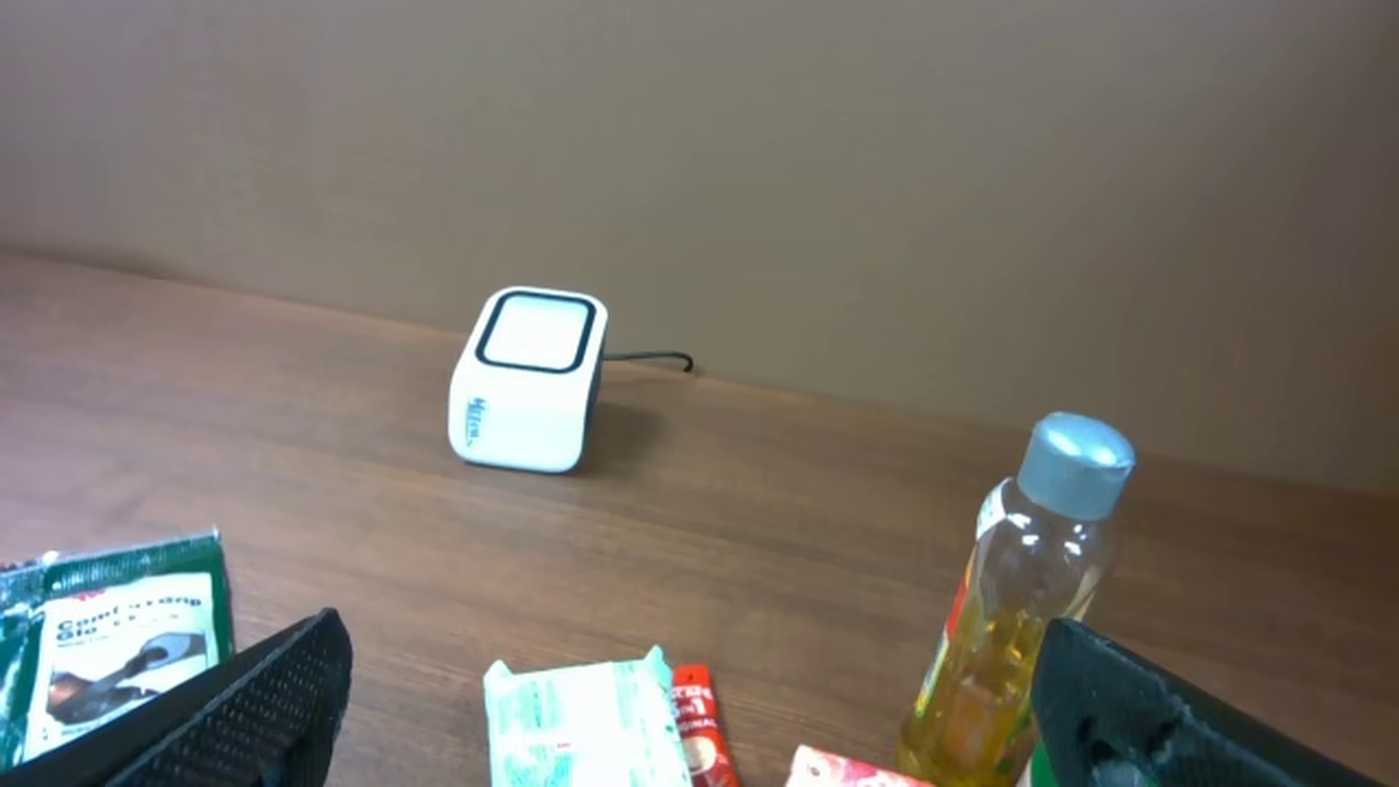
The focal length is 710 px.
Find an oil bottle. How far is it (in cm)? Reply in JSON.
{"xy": [1045, 545], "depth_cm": 23.5}
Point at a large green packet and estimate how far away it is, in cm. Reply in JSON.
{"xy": [114, 615], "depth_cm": 30.8}
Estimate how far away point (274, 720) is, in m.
0.078
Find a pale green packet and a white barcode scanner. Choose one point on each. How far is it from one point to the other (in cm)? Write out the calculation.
Pale green packet: at (580, 720), depth ≈ 26.5 cm
White barcode scanner: at (527, 372), depth ≈ 46.2 cm
Difference in the image plane ≈ 15.0 cm
Depth difference = 46.2 - 26.5 = 19.7 cm
Distance = sqrt(difference in the image plane^2 + depth difference^2) = sqrt(15.0^2 + 19.7^2) = 24.8 cm
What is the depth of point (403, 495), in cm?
43.0
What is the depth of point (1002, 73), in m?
0.507
